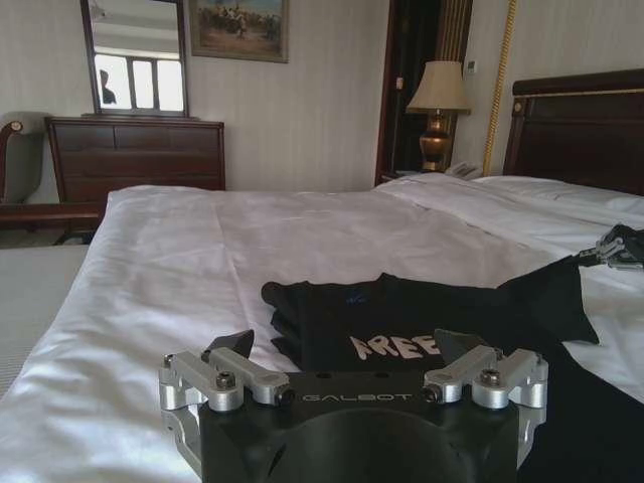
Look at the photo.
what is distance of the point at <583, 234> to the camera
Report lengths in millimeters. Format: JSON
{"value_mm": 1053}
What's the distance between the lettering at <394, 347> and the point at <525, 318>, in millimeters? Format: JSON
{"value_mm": 234}
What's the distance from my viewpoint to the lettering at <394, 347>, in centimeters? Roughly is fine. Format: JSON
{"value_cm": 59}
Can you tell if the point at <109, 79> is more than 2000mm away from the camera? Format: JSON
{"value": true}
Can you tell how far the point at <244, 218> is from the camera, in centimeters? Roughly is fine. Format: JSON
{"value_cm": 121}
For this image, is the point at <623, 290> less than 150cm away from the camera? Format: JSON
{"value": true}
